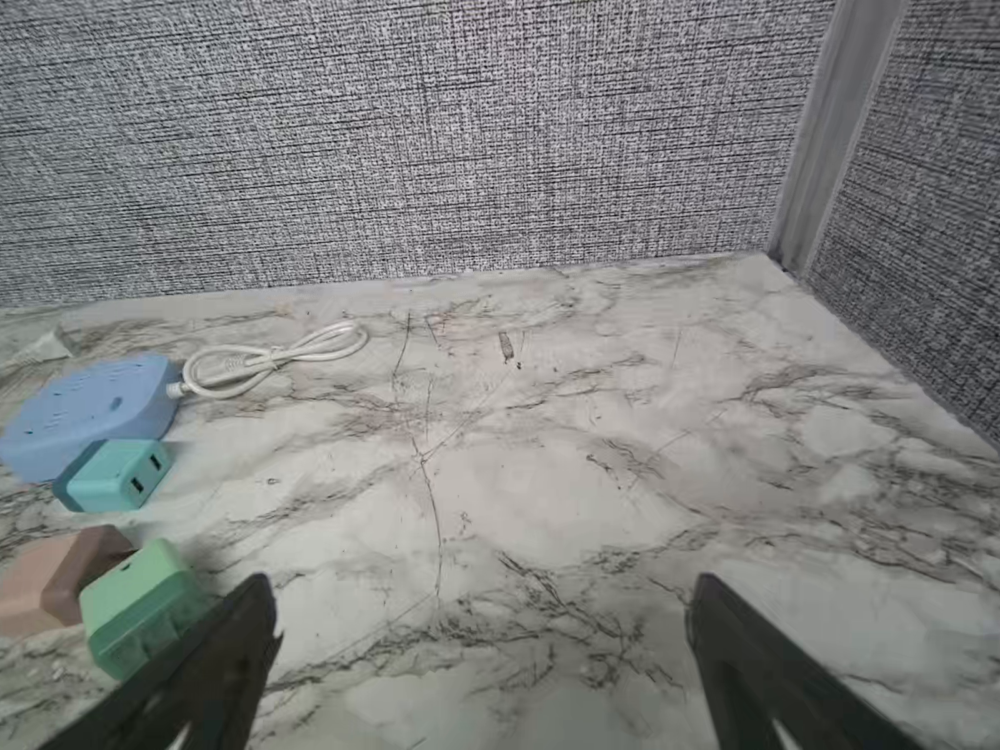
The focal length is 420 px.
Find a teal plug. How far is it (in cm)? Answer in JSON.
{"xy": [109, 480], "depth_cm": 26.0}
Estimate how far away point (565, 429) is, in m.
0.294
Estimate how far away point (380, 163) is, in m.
0.483
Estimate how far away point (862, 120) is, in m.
0.410
